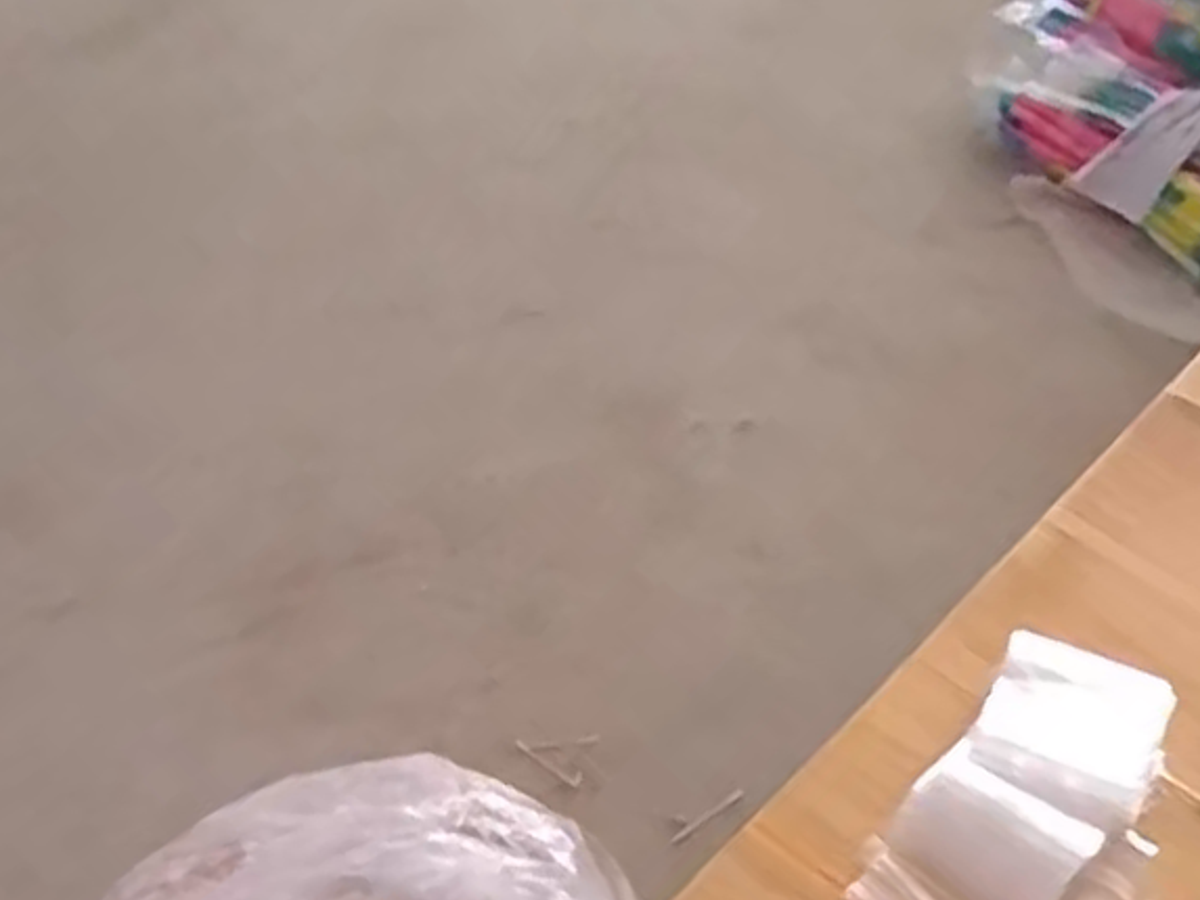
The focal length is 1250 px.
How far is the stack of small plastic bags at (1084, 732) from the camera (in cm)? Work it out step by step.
Edges: (988, 692), (1159, 768)
Real size ≈ 7.9 cm
Size in pixels = √((1159 − 988)² + (768 − 692)²) = 187 px
Distance from the camera = focal length × real size / size in pixels = 1250 × 7.9 / 187 = 52.8 cm
